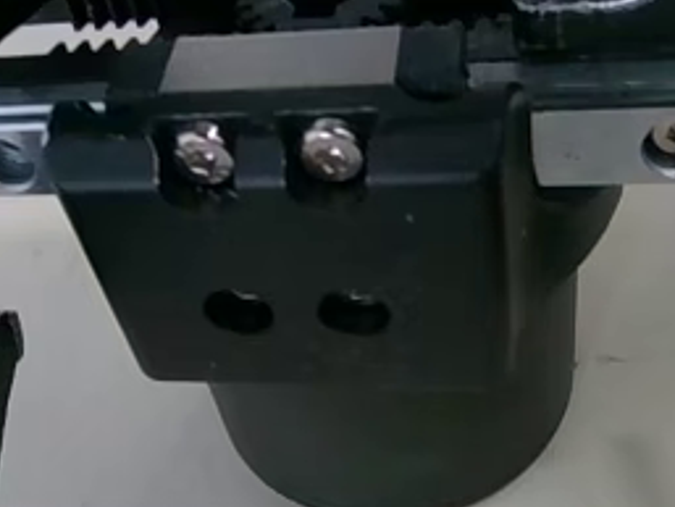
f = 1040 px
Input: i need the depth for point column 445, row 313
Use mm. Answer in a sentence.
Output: The camera sees point column 445, row 313 at a depth of 87 mm.
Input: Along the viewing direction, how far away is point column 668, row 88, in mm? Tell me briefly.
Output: The depth of point column 668, row 88 is 81 mm.
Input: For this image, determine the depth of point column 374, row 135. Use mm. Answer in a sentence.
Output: Looking through the camera, point column 374, row 135 is about 77 mm away.
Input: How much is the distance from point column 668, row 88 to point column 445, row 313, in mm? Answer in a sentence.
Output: The actual distance between point column 668, row 88 and point column 445, row 313 is close to 25 mm.
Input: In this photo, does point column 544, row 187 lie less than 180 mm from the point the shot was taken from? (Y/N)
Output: Y
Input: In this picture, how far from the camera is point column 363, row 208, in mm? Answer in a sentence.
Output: The camera sees point column 363, row 208 at a depth of 79 mm.
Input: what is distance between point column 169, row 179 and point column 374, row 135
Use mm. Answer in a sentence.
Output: The vector from point column 169, row 179 to point column 374, row 135 has a length of 17 mm.
